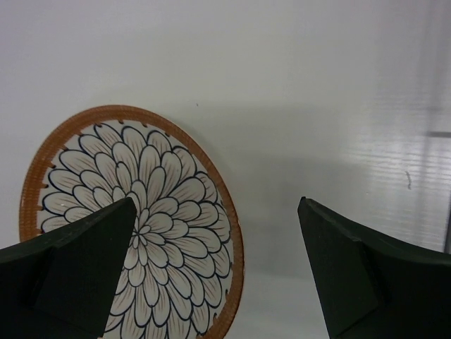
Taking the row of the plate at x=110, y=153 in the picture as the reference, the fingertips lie below it.
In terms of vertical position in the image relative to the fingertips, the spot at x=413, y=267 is further down.
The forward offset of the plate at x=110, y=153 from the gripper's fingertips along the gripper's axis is 76 millimetres.
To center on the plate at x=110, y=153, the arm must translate left.
